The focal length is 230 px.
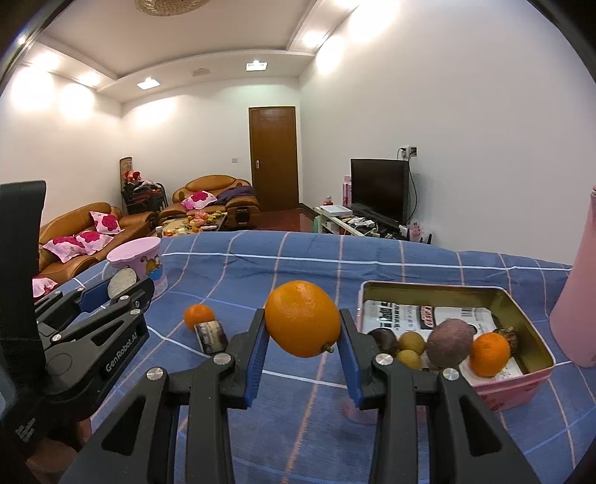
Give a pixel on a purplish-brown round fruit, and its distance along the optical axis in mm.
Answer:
[449,343], 155 mm

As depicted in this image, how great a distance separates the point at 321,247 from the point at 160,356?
25.9cm

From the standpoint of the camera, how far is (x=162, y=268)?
33.3 cm

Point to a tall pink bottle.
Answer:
[577, 298]

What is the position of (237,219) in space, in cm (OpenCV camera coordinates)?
(-90.7, -53.6, 320.6)

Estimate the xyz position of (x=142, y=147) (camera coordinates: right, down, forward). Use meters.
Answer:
(-3.017, -2.084, 3.243)

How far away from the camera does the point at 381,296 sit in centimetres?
26.2

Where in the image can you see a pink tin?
(522, 384)

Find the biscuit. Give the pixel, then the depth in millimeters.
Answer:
(121,282), 151 millimeters

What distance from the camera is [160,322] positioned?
253 millimetres

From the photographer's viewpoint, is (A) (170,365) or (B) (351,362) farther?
(A) (170,365)

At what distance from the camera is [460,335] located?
153 mm

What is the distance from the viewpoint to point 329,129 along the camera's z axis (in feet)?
9.01

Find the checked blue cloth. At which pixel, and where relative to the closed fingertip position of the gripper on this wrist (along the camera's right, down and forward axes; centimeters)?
(298, 268), offset (-0.3, -1.9, 19.6)

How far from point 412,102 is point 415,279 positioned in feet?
5.31

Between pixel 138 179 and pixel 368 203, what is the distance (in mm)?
3815

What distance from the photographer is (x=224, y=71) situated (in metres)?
2.89

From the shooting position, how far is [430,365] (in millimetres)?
177

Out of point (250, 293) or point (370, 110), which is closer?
point (250, 293)

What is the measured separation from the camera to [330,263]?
31.7 centimetres

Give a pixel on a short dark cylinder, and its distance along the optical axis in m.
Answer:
(211, 336), 0.205 m

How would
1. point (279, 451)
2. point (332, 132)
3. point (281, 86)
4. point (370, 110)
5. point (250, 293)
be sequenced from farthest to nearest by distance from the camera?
point (281, 86)
point (332, 132)
point (370, 110)
point (250, 293)
point (279, 451)

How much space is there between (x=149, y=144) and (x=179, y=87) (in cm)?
125.6
